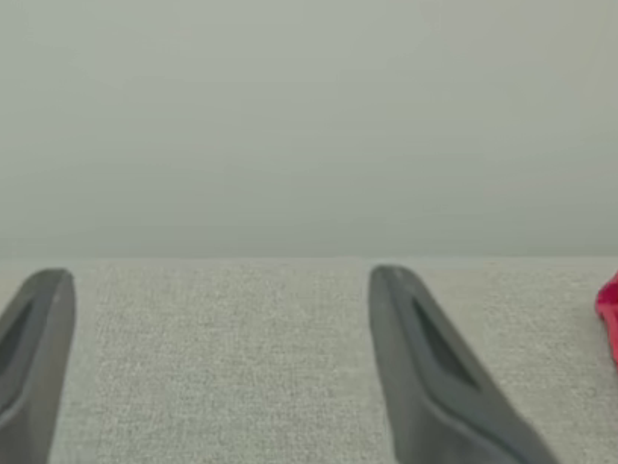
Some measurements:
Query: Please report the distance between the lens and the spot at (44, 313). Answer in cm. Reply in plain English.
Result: Seen from the camera, the spot at (44, 313) lies at a depth of 9.1 centimeters.
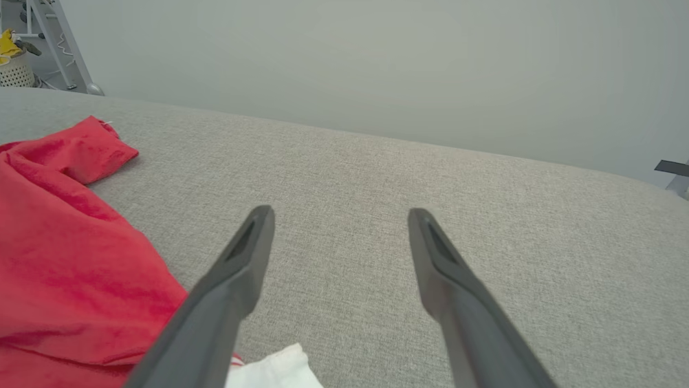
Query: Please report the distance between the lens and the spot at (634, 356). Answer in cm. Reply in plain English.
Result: Seen from the camera, the spot at (634, 356) lies at a depth of 21.4 centimeters.
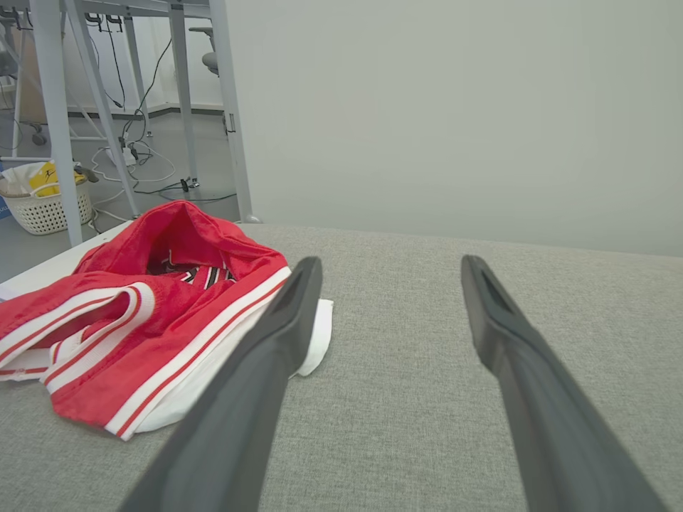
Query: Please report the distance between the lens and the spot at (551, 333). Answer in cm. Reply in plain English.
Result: Seen from the camera, the spot at (551, 333) lies at a depth of 28.5 centimeters.
